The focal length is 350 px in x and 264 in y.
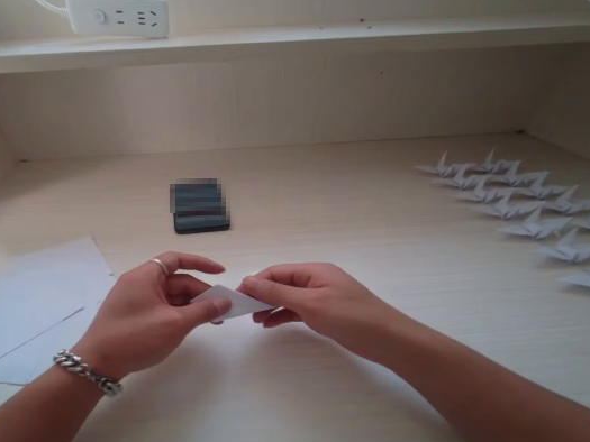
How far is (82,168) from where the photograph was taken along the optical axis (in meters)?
0.583

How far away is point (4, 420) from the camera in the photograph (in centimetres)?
15.2

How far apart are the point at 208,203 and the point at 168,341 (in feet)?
1.009

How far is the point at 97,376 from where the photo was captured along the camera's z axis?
0.611 feet

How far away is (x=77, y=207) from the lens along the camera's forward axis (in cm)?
46.9

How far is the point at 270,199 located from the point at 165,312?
364 mm

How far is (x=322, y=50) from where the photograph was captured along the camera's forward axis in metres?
0.616

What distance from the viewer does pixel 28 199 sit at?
18.65 inches

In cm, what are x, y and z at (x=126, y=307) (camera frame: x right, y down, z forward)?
(-11.1, 7.7, 21.1)

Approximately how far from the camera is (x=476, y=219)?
1.694 feet

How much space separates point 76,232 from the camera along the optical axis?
0.414 meters

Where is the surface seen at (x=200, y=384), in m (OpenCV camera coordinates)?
(-0.077, 0.177, 0.264)

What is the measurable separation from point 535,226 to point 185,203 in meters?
0.425

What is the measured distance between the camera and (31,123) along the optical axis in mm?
556

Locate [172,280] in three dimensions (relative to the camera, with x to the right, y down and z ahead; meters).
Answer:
(-0.096, 0.062, 0.259)
